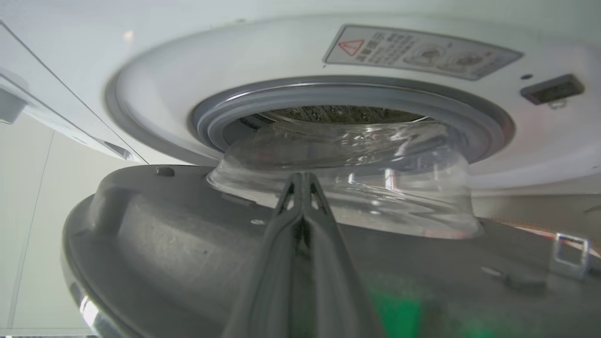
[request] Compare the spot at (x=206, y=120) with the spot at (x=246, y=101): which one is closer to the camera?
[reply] the spot at (x=246, y=101)
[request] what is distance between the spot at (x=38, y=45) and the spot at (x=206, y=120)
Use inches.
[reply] about 4.1 inches
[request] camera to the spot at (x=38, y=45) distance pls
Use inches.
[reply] about 4.3 inches
